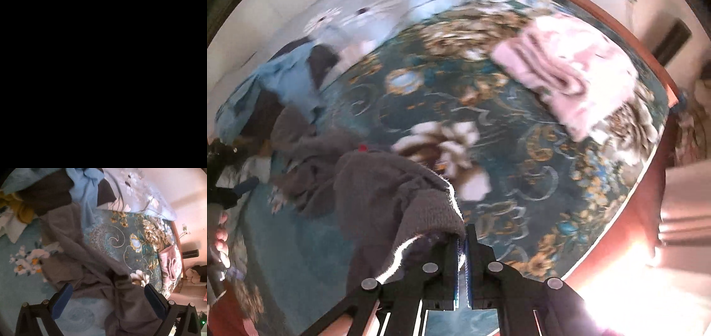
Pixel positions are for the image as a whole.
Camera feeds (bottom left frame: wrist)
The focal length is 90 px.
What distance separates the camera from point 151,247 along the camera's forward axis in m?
0.390

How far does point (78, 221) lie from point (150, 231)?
1.233 feet

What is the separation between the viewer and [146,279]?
0.344 metres

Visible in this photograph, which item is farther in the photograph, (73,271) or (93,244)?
(93,244)

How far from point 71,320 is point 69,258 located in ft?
0.704

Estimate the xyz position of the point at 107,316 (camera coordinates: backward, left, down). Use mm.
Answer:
(-260, -13, 246)

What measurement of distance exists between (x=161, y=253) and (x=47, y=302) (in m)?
0.508

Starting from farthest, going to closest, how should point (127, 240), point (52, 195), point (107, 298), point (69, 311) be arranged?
point (127, 240)
point (107, 298)
point (69, 311)
point (52, 195)

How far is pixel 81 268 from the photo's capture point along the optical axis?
23.4 cm

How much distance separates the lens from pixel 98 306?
26.2 centimetres

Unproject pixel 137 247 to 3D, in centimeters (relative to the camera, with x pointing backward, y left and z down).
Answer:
(-35.4, -14.6, -2.2)

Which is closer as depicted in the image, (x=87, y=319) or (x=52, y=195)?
(x=52, y=195)

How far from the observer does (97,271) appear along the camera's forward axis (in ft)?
0.797

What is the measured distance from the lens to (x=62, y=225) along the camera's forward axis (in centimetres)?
18.4

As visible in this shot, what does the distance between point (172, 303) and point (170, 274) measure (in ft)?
1.372

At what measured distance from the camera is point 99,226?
0.299m

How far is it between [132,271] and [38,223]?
1.243 ft

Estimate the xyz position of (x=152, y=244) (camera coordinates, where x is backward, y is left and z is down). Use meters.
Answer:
(-0.399, -0.258, -0.041)

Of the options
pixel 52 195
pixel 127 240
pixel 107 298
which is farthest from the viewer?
pixel 127 240

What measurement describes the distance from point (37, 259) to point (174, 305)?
31.0 cm

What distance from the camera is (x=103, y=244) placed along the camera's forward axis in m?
0.296

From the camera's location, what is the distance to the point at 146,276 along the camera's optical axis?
34.6 centimetres
